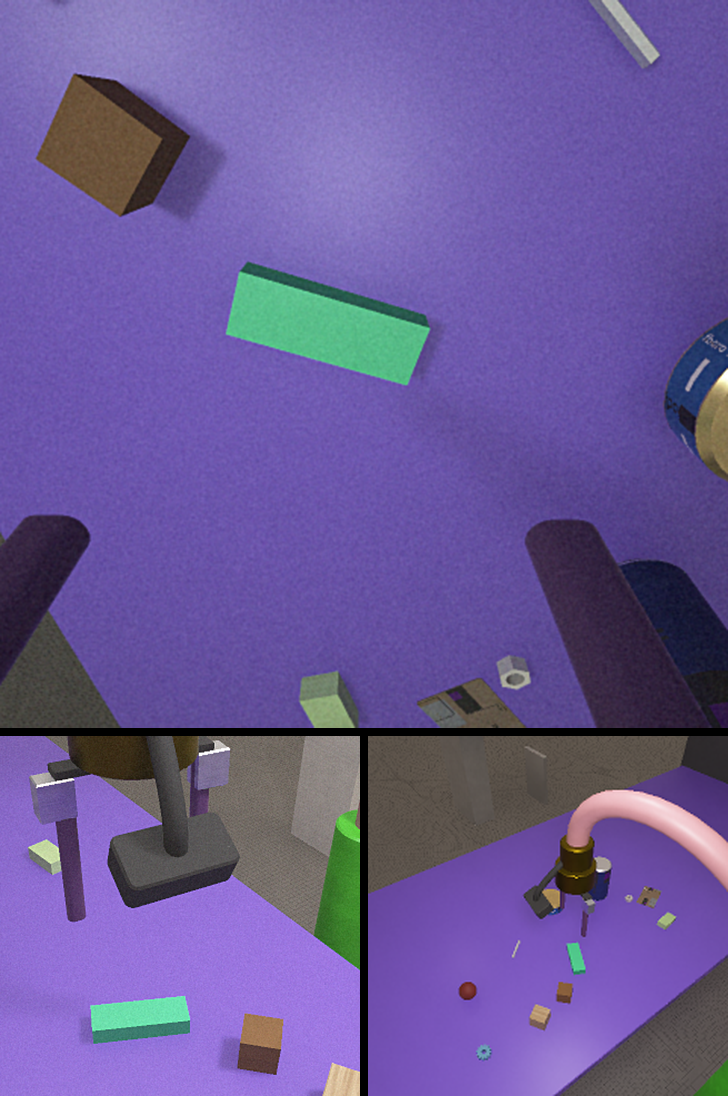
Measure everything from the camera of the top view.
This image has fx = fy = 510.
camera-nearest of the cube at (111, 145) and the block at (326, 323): cube
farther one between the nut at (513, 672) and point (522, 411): nut at (513, 672)
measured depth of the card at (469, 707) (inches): 14.8
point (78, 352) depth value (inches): 9.9
